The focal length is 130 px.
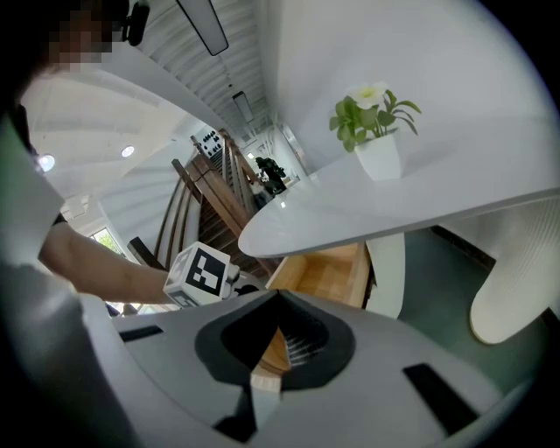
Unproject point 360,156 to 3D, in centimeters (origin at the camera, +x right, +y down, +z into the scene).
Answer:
(12.1, -10.5, 17.2)

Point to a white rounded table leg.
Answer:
(515,271)

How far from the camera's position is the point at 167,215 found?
6.000 feet

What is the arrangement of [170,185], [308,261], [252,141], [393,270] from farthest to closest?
1. [252,141]
2. [170,185]
3. [308,261]
4. [393,270]

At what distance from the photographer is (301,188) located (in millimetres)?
484

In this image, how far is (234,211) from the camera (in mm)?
989

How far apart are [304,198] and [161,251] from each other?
211.5 centimetres

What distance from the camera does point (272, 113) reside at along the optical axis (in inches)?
107.91

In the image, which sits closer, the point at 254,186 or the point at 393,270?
the point at 393,270

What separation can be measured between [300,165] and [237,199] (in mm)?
3285

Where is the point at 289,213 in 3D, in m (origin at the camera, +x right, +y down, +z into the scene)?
(0.017, -0.025, 0.312)

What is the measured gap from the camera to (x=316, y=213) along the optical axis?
0.23m

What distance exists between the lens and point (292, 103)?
159.4 centimetres

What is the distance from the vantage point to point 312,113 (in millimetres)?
1347

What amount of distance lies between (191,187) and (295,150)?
9.426ft

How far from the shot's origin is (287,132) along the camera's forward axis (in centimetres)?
289.0

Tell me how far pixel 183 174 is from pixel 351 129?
142.19 inches
